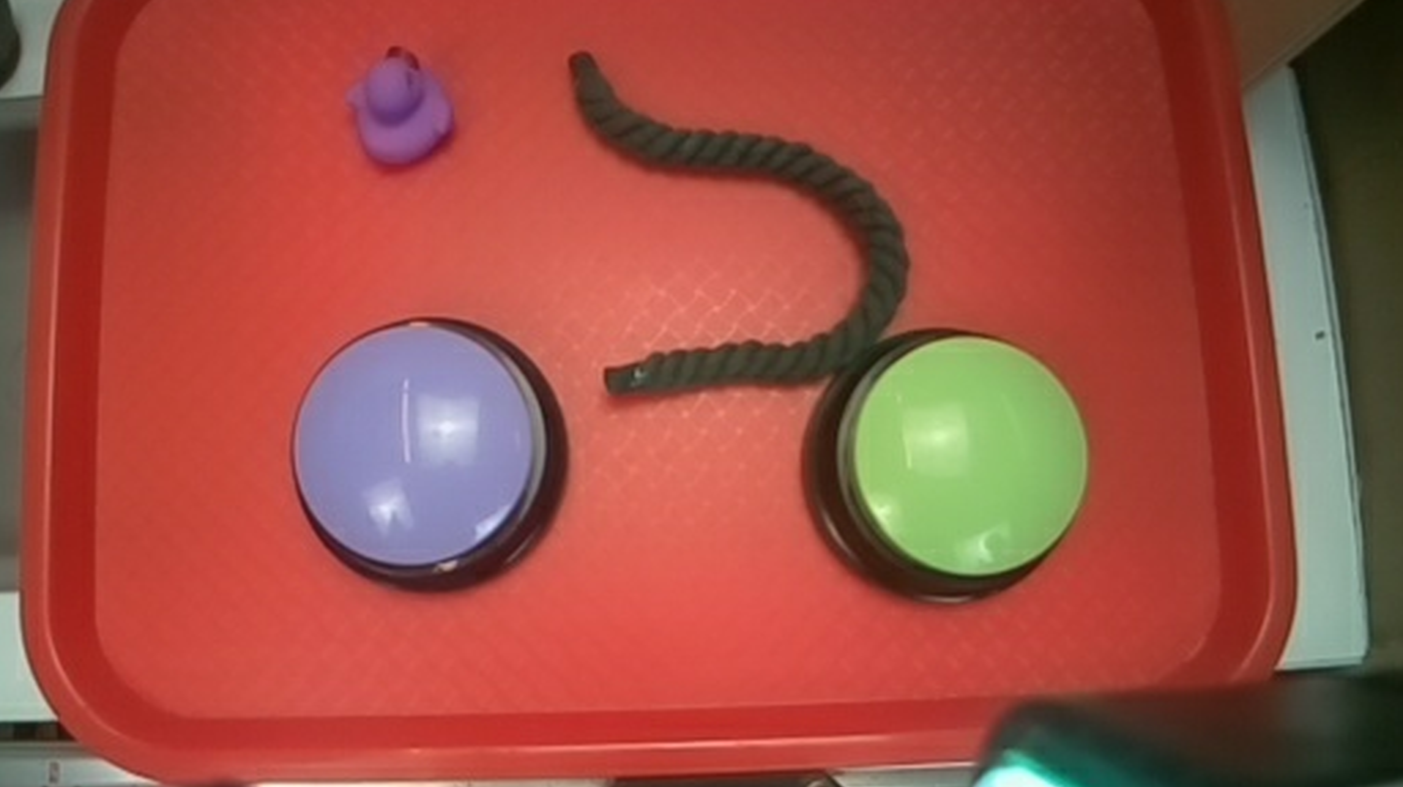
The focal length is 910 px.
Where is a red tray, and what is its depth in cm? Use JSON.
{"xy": [641, 673], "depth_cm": 28.8}
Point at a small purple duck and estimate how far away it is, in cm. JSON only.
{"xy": [400, 110], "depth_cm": 28.1}
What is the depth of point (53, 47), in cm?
29.1
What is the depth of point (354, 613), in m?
0.288
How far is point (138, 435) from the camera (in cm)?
29.2
